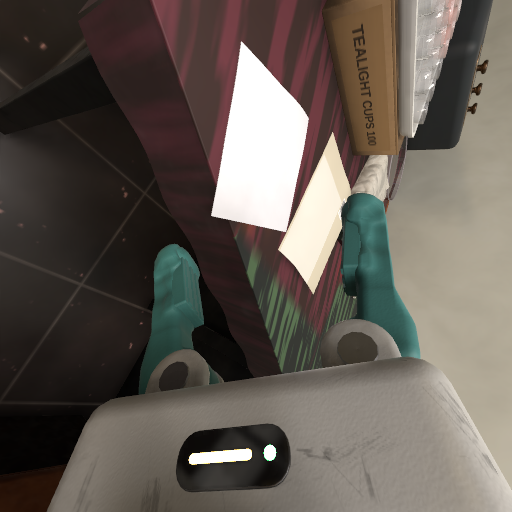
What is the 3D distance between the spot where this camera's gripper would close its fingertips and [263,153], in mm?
93

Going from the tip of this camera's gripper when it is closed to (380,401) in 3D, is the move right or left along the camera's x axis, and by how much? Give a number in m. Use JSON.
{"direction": "right", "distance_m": 0.016}

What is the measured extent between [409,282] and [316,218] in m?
0.439

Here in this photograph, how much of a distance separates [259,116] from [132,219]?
659 mm

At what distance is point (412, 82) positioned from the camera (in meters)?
0.232

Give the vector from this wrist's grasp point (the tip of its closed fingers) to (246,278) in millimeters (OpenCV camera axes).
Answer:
(-11, 27, 88)

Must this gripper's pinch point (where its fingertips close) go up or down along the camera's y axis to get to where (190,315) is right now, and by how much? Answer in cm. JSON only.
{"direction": "down", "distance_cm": 3.2}

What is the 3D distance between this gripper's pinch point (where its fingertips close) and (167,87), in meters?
0.094

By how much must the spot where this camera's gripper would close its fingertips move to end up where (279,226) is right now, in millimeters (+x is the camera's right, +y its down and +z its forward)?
(18, -18, 106)

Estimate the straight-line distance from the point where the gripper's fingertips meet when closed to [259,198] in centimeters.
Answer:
8.1

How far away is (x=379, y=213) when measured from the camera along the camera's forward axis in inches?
3.74

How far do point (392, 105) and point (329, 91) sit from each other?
6.7 centimetres

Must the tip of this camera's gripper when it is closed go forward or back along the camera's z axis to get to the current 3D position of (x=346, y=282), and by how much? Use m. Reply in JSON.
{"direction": "back", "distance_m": 0.035}

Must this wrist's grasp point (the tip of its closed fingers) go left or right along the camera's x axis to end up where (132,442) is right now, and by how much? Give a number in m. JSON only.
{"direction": "left", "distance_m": 0.026}

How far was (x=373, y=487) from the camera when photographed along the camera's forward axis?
3.3 centimetres

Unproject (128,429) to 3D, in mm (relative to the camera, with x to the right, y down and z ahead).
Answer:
(-25, 34, 49)

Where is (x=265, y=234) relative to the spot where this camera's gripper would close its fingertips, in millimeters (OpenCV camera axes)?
(5, -10, 92)

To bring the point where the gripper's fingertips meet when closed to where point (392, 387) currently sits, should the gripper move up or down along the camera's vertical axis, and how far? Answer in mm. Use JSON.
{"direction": "down", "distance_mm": 30}

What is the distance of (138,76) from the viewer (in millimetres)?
138

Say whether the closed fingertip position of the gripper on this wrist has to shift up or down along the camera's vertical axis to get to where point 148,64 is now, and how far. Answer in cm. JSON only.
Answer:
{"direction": "up", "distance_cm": 8.9}
